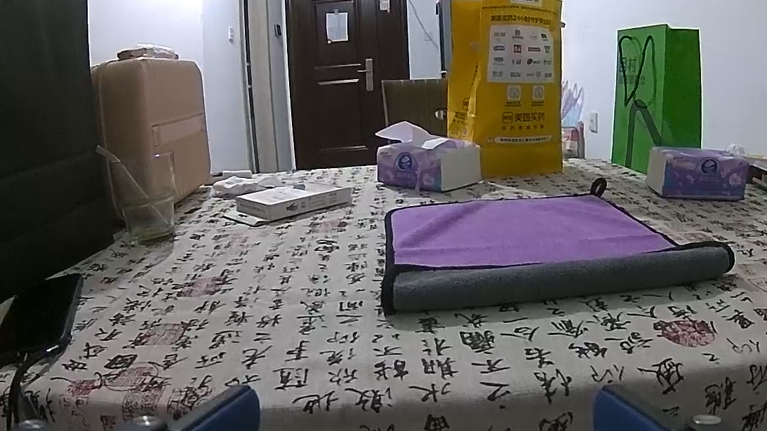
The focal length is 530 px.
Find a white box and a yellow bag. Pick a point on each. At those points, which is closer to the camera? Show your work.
White box: pixel (276, 203), depth ≈ 64.6 cm
Yellow bag: pixel (502, 83), depth ≈ 79.5 cm
Compare the depths: 64.6 < 79.5
Answer: white box
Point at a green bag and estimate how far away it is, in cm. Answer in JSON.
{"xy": [659, 57], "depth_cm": 79.3}
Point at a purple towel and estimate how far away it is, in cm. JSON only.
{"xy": [561, 228], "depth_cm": 55.7}
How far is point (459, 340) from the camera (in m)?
0.340
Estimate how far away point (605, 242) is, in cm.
50.3
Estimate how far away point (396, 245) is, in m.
0.514
